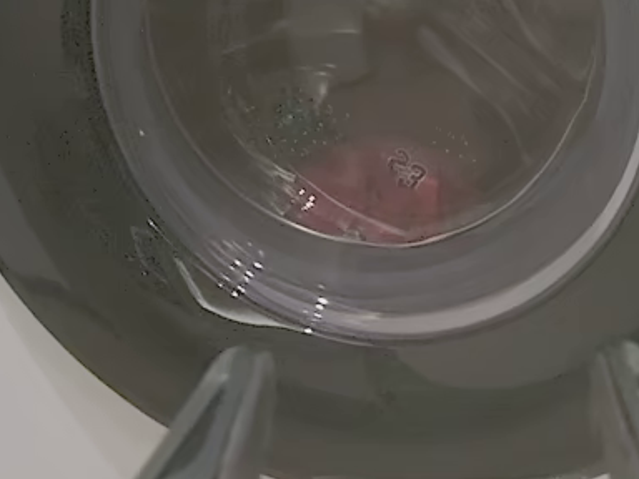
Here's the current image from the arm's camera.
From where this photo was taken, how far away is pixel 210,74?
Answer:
49.4 cm
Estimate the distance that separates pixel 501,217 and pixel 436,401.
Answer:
12.5 cm
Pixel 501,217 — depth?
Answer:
50.7 cm
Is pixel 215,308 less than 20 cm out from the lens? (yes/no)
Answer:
No
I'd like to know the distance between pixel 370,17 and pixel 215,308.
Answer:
20.0 cm
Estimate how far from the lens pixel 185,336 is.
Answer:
52.2 cm
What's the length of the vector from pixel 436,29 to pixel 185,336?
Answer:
23.9 cm
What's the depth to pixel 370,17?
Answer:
46.6 cm
